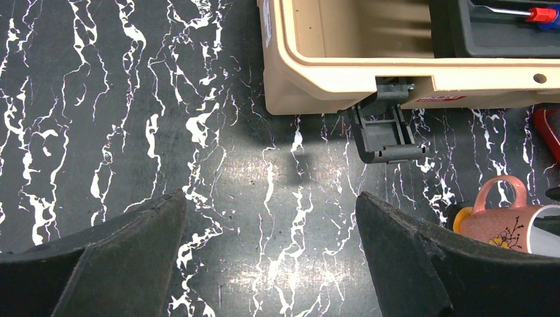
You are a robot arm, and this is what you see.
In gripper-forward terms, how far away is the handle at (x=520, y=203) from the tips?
Roughly 3.5in ahead of the tips.

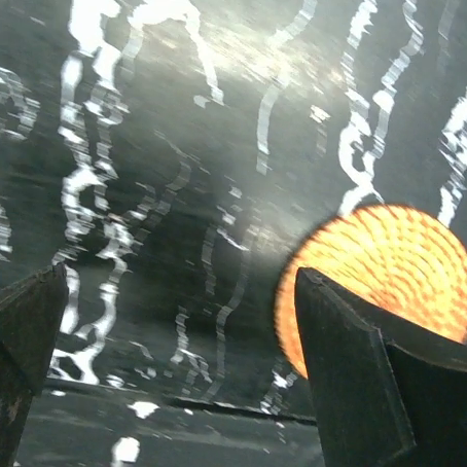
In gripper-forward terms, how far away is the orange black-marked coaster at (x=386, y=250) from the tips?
Roughly 2.0in ahead of the tips.

